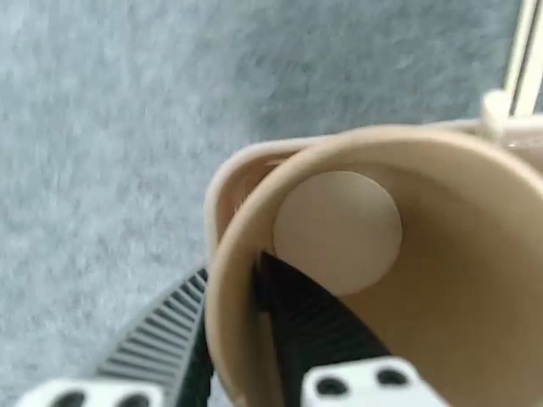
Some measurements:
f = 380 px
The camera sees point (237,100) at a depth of 21.3cm.
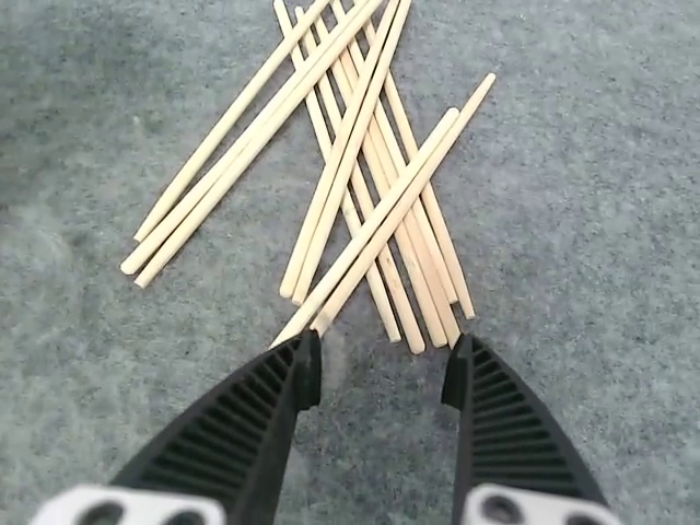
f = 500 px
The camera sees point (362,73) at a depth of 24.2cm.
